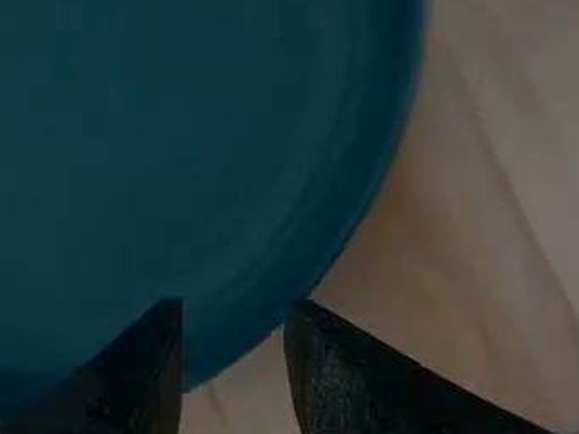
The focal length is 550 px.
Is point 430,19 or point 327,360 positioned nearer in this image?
point 327,360

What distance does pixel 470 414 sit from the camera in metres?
0.066

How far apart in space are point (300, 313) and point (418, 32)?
0.211ft

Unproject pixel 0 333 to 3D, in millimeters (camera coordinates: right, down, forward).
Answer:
(-79, 32, 138)

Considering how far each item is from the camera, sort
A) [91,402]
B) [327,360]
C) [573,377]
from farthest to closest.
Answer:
1. [573,377]
2. [327,360]
3. [91,402]

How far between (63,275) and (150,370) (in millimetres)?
80

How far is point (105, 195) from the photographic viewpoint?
0.450 ft

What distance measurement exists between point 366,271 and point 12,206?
9.6 centimetres

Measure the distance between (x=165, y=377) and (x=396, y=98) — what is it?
77mm

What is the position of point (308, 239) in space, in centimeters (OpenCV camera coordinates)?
(0.4, 0.5, 12.6)

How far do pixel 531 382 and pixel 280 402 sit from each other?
5.3cm

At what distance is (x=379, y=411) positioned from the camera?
0.069 meters

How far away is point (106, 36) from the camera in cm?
13.9

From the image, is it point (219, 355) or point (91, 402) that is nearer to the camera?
point (91, 402)

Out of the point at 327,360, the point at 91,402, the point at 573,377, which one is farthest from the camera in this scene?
the point at 573,377

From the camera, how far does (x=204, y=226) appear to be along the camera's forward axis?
13.2 centimetres

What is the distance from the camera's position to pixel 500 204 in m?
0.125

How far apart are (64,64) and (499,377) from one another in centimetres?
13.0

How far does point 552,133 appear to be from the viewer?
0.125 metres

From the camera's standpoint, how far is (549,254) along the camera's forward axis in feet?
0.403

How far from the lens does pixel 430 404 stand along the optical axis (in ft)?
0.221

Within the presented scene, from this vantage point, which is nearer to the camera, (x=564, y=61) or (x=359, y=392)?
(x=359, y=392)

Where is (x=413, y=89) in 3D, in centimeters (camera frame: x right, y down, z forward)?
(2.5, -2.6, 11.9)
